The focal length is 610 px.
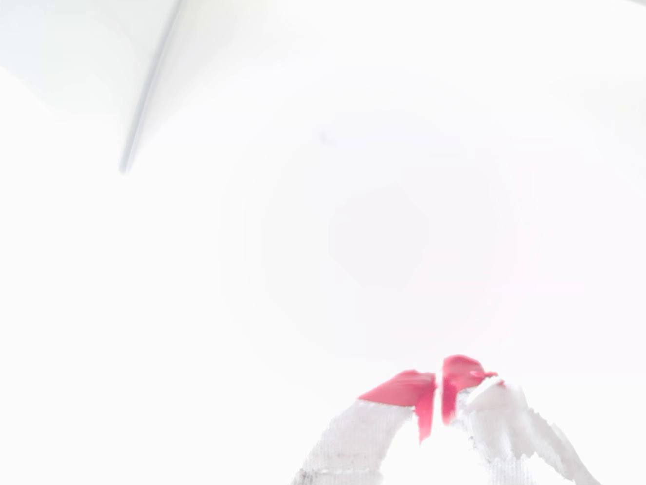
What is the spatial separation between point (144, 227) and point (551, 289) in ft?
0.423

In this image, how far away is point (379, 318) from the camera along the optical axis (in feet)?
0.579

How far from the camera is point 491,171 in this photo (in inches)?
7.01

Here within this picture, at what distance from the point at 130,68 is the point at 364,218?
0.088 metres

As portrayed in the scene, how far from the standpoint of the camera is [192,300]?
0.596 feet

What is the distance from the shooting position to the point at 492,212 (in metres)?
0.177

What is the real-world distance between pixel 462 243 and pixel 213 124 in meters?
0.086

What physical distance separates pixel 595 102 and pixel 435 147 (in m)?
0.058

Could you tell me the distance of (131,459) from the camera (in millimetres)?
181

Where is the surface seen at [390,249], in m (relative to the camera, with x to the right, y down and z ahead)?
(0.020, 0.002, 0.178)

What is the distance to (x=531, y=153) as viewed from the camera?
17.8 centimetres

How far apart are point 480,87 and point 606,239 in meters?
0.063

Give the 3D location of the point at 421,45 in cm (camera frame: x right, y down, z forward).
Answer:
(3.0, -6.3, 18.0)

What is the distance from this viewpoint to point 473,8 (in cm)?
17.7

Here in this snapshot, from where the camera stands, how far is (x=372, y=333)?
17.6 cm

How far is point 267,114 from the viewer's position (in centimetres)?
18.4

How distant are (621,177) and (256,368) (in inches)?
5.18

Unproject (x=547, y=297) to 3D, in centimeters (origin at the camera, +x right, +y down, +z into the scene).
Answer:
(6.8, 1.7, 17.3)
